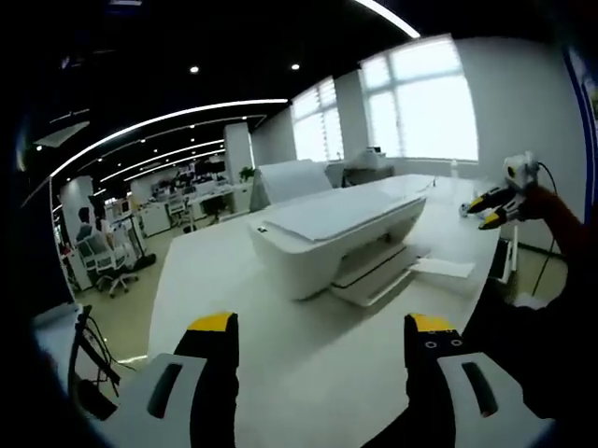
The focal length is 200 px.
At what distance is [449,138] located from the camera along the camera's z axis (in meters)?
1.920

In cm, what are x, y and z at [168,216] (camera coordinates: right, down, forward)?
(-395.4, -26.1, 416.2)

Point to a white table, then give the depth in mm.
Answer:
(290, 364), 240 mm

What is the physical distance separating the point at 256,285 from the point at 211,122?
5.641 meters

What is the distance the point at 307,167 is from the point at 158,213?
5273 mm

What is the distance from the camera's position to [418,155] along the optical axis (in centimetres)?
239.6

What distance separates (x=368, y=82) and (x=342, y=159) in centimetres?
155.8

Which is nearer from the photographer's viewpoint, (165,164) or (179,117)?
(179,117)

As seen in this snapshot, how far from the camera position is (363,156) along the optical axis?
2.621 metres

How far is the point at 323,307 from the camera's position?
35.7 centimetres

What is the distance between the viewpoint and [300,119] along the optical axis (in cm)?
425.3

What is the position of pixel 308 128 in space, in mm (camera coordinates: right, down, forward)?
(-186, -2215, 4097)

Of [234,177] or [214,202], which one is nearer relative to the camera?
[214,202]

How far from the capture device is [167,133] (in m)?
3.566

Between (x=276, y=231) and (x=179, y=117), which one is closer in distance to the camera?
(x=276, y=231)

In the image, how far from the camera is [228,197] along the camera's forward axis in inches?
137.98

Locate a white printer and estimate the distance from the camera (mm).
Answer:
(322, 233), 311 mm

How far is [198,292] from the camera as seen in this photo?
0.429 metres

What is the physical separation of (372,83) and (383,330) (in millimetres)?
3386
